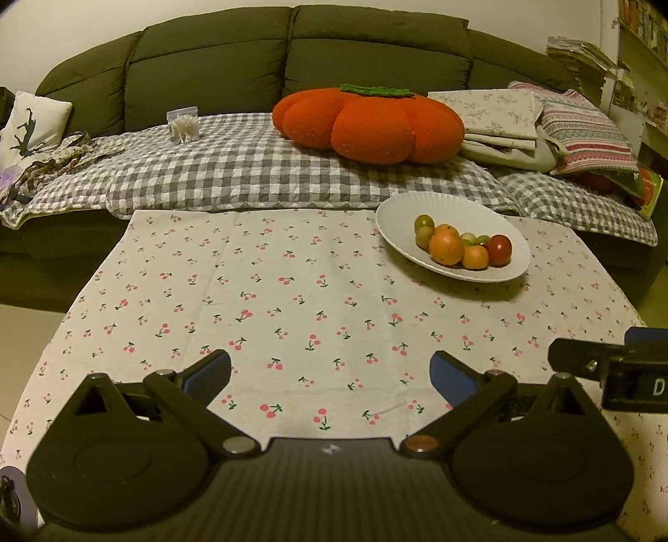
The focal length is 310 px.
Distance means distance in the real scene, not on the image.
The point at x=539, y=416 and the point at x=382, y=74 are 99.1 centimetres apart.
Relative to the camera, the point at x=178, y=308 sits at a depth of 30.6 centimetres.
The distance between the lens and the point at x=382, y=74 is 78.9 centimetres.
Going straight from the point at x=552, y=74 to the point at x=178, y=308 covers 137.6 centimetres.
